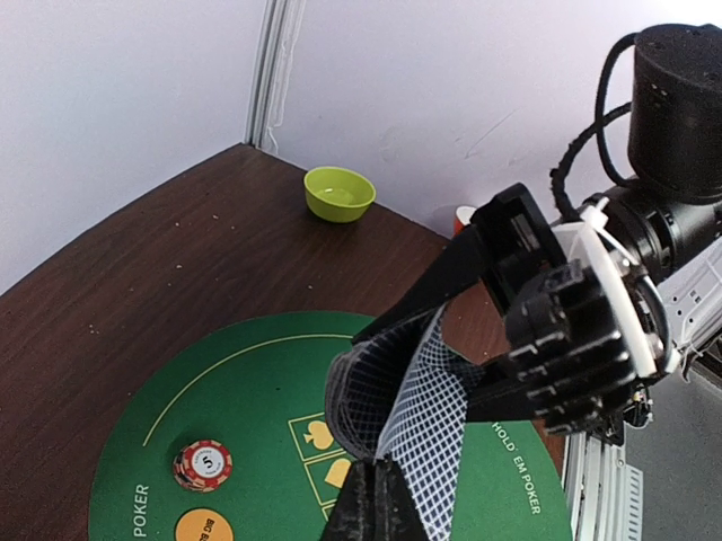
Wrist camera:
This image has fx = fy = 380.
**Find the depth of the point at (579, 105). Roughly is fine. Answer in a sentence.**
Along the camera's viewing axis, the point at (579, 105) is 49 cm out.

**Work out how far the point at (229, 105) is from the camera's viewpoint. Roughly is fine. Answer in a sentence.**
The distance between the lens and the point at (229, 105) is 61 cm.

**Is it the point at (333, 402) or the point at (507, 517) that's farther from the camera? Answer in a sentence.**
Of the point at (333, 402) and the point at (507, 517), the one farther from the camera is the point at (507, 517).

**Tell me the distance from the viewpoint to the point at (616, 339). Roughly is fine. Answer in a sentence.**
Judging by eye, the point at (616, 339) is 7 cm from the camera.

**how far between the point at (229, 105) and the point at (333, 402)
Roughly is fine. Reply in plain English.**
Straight-line distance, the point at (229, 105) to the point at (333, 402): 66 cm.

